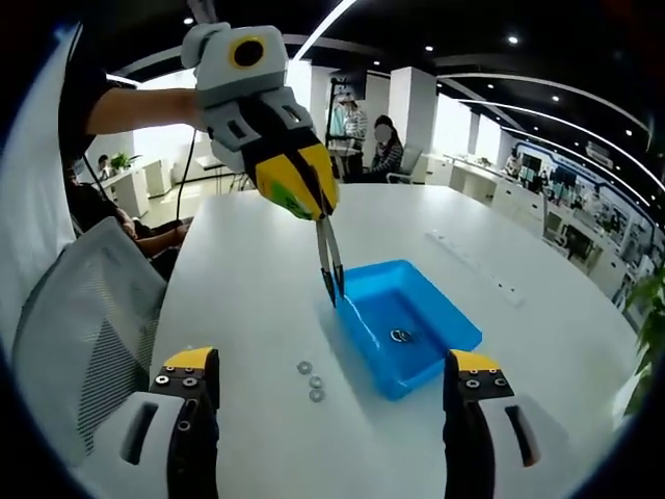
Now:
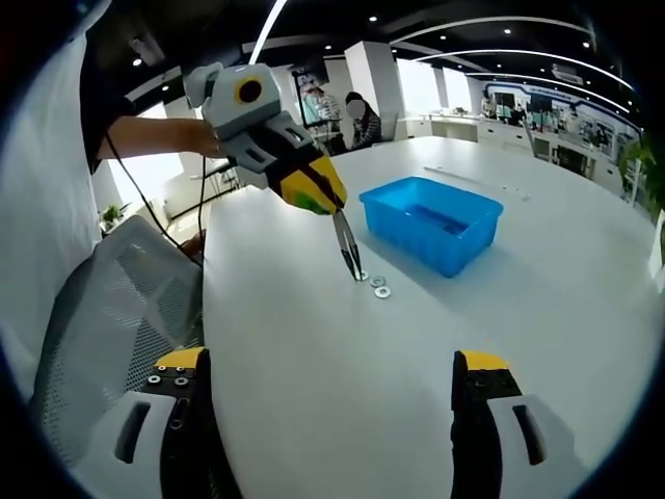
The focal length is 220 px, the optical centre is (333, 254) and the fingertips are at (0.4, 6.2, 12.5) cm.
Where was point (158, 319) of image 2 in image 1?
[117, 334]
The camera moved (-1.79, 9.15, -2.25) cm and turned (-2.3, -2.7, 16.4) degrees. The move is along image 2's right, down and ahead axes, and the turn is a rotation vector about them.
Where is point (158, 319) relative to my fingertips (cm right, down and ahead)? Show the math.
In image 1: (117, 334)
Lens distortion: too large to triangulate
Depth ≈ 19.3 cm
Right of the camera ≈ -21.1 cm
Down from the camera ≈ 7.9 cm
From the fingertips = (right, down, depth) − fingertips = (-21.1, 7.9, 19.3) − (0.4, 6.2, 12.5) = (-21.5, 1.7, 6.8) cm
Between the fingers? no
